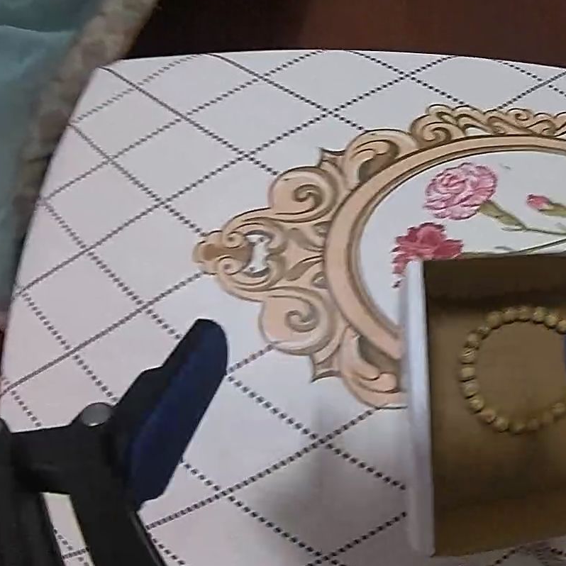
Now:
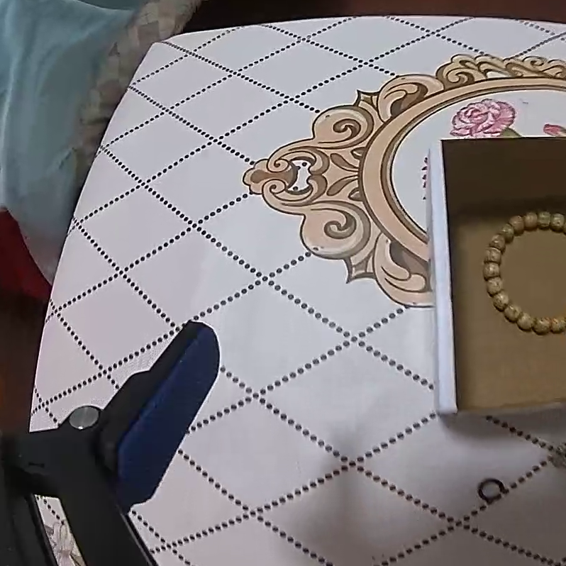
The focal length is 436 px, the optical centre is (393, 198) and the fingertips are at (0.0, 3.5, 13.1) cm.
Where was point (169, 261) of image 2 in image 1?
[120, 345]
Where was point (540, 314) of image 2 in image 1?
[516, 416]
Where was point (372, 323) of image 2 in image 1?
[339, 426]
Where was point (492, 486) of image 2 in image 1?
out of view
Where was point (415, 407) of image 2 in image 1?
[386, 508]
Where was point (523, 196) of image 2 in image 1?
[504, 289]
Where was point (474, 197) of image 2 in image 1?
[453, 290]
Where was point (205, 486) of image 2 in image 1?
out of view
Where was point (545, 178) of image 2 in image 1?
[530, 279]
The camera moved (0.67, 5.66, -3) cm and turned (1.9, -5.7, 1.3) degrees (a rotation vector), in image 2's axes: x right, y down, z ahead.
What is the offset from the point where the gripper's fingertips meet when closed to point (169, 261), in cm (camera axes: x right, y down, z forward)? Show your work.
In image 1: (120, 345)
Lens distortion: too large to triangulate
Depth by eye ~ 25.1 cm
Right of the camera ~ -14.4 cm
Down from the camera ~ 4.0 cm
From the fingertips = (right, down, depth) - fingertips = (-14.4, 4.0, 25.1) - (0.0, 3.5, 13.1) = (-14.4, 0.5, 12.0) cm
Between the fingers? no
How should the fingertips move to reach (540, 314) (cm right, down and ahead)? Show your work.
In image 1: (516, 416)
Lens distortion: too large to triangulate
Depth by eye ~ 22.7 cm
Right of the camera ~ 8.2 cm
Down from the camera ~ 6.5 cm
From the fingertips = (right, down, depth) - fingertips = (8.2, 6.5, 22.7) - (0.0, 3.5, 13.1) = (8.2, 3.0, 9.6) cm
Between the fingers? no
